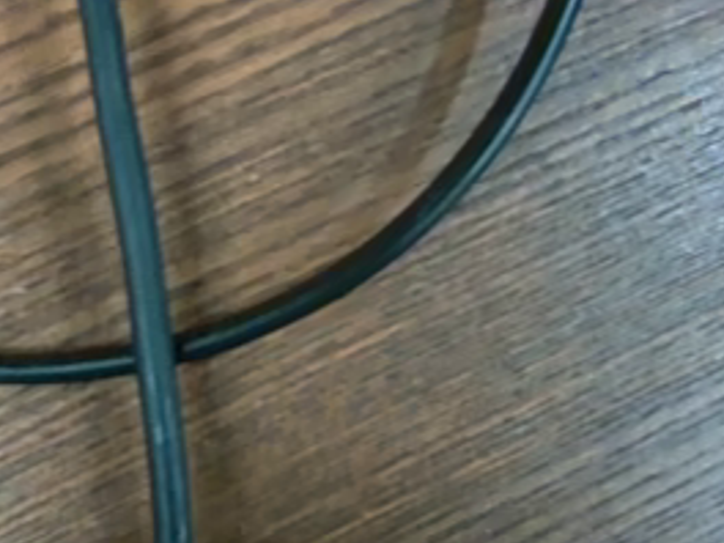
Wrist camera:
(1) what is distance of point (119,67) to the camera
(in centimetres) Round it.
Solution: Close to 9 centimetres.
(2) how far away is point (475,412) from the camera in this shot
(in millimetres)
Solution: Estimated at 106 millimetres.
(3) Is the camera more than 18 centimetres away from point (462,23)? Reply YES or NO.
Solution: NO
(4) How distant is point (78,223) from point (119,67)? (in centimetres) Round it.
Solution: About 2 centimetres, straight-line.
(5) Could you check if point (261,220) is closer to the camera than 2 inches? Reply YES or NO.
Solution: NO
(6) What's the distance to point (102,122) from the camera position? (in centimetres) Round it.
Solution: Estimated at 9 centimetres.
